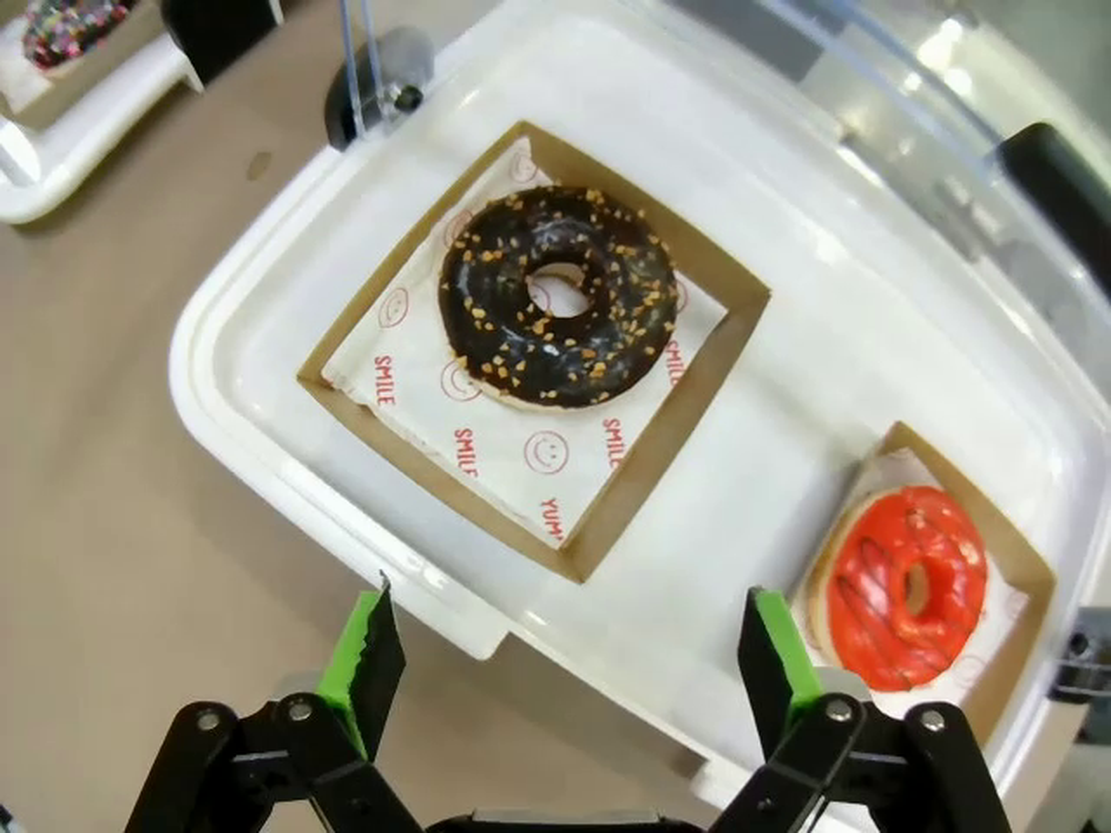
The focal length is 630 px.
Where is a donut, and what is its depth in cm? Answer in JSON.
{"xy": [539, 356], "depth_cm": 22.2}
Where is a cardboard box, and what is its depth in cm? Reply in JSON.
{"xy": [735, 287], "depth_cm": 25.4}
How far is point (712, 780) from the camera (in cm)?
22.3
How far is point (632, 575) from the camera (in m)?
0.25
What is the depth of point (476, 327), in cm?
22.5
